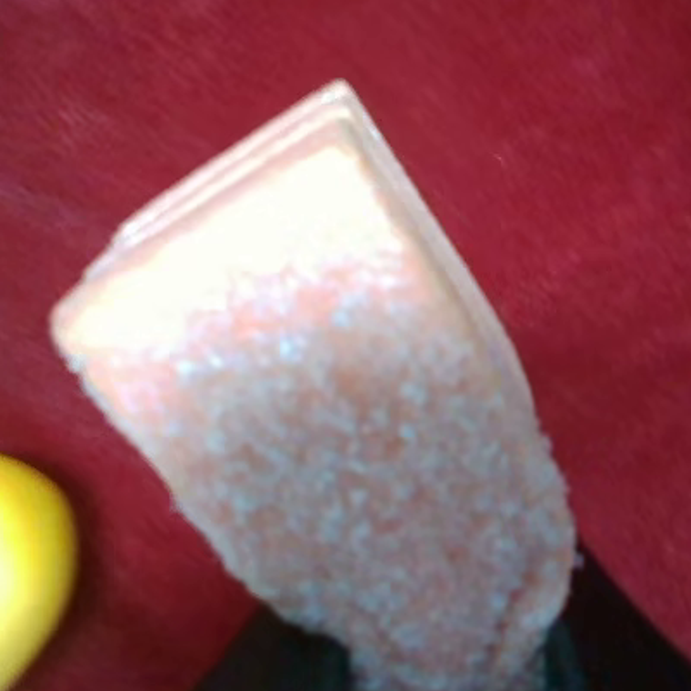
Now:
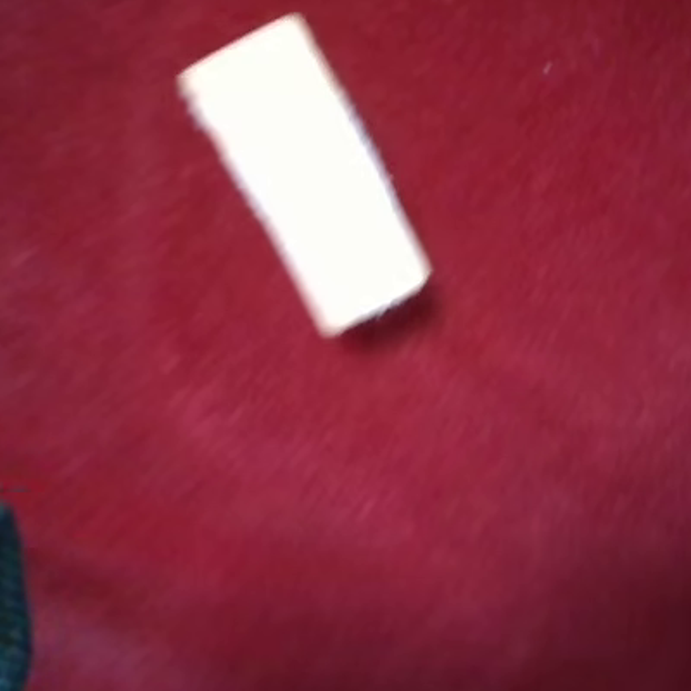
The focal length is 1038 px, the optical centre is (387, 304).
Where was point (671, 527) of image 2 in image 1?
out of view
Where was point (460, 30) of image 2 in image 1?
out of view
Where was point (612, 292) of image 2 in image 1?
out of view
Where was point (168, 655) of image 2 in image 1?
out of view
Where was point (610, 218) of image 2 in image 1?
out of view
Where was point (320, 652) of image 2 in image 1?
out of view
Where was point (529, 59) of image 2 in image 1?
out of view
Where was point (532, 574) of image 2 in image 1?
out of view
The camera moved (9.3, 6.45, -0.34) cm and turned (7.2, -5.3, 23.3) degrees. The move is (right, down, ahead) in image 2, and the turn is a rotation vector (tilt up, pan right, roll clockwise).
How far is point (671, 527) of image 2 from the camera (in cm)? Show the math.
In image 1: out of view, so can't triangulate
Depth by eye ~ 30.1 cm
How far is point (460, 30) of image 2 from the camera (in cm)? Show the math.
In image 1: out of view, so can't triangulate
Depth by eye ~ 25.8 cm
